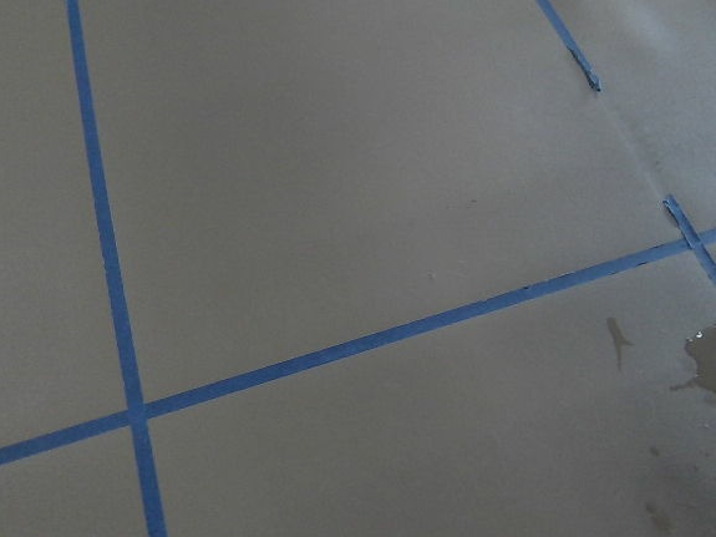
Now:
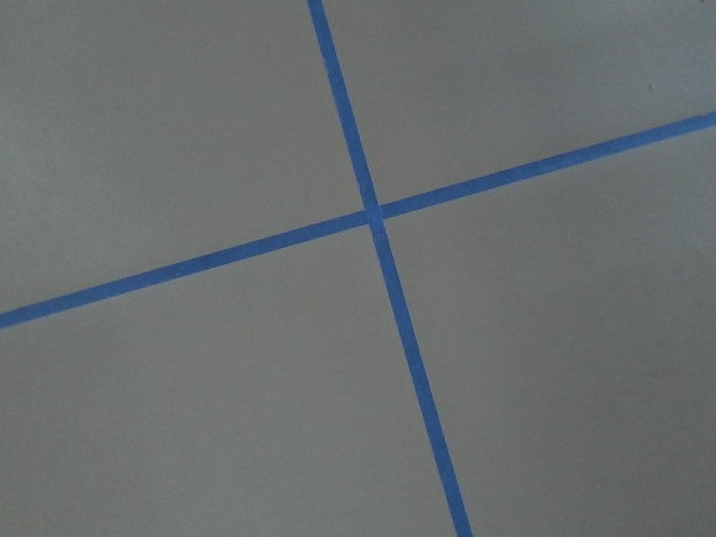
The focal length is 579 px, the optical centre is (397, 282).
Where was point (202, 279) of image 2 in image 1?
out of view
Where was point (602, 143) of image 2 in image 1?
[385, 331]
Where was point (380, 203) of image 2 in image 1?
[145, 402]
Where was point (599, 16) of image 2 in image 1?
[379, 216]
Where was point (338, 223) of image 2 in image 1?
[95, 426]
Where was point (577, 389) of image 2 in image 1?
out of view
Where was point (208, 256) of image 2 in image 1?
out of view
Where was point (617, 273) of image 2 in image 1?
[405, 468]
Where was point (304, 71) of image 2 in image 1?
[83, 271]
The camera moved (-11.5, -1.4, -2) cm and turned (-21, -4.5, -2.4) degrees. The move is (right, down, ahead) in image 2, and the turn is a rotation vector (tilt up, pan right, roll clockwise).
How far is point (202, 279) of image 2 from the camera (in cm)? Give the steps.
Match in image 1: out of view, so can't triangulate
Depth by eye ≈ 38.9 cm
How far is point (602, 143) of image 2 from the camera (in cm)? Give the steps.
Match in image 1: (385, 331)
Lens distortion: small
With the camera's turn undone = (385, 331) rotated by (21, 4.5, 2.4) degrees = (434, 114)
Shift in x = 434 - 602 = -168 px
Pixels from centre = 434 - 397 = 37 px
Depth = (focal length · move right - pixels from centre · move ahead) / shift = (579 · (-11.5) - 37 · (-2)) / (-168) = (-6658.5 - (-74)) / (-168) = -6584.5 / (-168) = 39.2 cm
